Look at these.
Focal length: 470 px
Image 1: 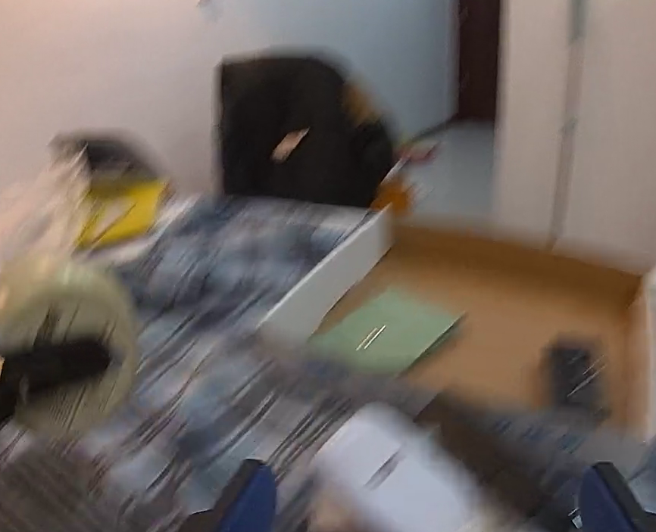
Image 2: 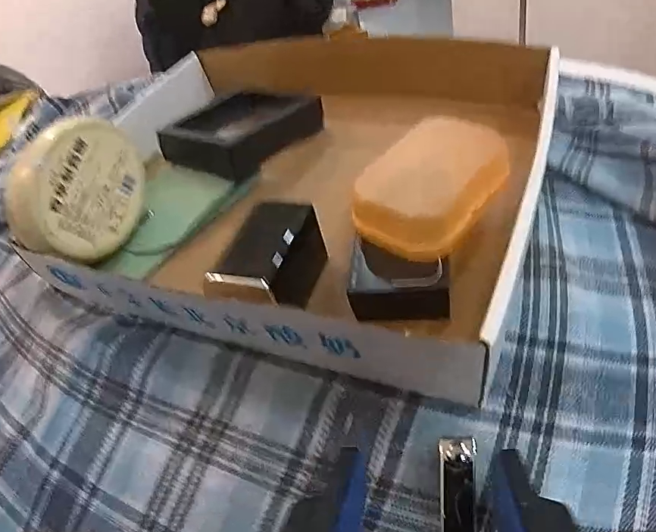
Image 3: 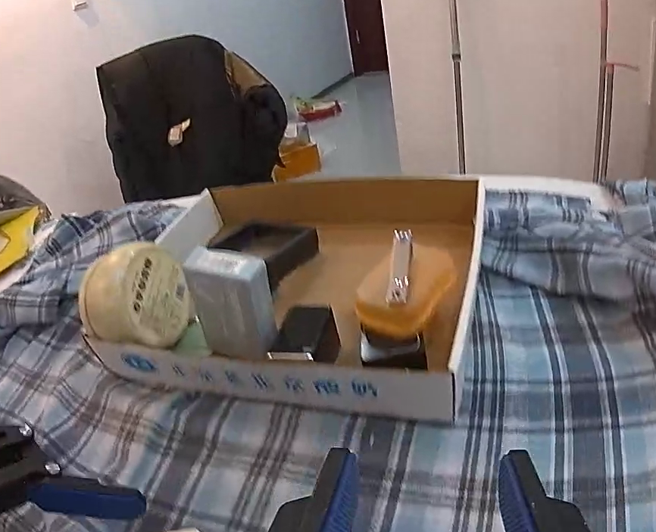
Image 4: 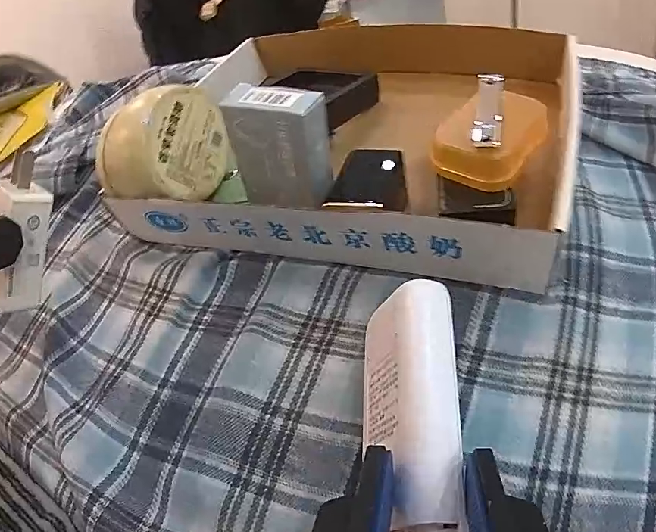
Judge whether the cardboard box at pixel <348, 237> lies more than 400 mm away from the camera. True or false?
false

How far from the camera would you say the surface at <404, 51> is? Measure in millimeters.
303

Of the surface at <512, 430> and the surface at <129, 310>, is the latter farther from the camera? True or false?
true

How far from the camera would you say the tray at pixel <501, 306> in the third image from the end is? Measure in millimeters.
110

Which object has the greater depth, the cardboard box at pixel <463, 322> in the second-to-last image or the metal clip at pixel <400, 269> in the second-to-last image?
metal clip

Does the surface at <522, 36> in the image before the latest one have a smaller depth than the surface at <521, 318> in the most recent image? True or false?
false

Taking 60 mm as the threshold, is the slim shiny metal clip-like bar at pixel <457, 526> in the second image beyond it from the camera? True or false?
true

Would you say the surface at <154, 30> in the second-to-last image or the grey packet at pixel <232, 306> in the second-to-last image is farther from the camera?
surface at <154, 30> in the second-to-last image

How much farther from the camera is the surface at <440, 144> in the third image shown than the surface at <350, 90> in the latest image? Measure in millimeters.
1431

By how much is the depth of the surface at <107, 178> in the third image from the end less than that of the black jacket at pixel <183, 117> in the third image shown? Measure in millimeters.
1262

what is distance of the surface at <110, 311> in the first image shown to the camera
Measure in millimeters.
168

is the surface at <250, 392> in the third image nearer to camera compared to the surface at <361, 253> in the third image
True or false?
true

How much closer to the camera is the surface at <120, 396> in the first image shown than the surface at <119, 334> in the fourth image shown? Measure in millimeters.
49

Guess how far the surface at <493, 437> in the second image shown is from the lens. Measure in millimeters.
126

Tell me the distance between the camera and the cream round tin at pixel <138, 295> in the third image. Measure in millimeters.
269

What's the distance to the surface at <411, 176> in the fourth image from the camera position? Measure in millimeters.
242

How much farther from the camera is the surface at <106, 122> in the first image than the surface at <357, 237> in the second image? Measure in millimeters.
1479

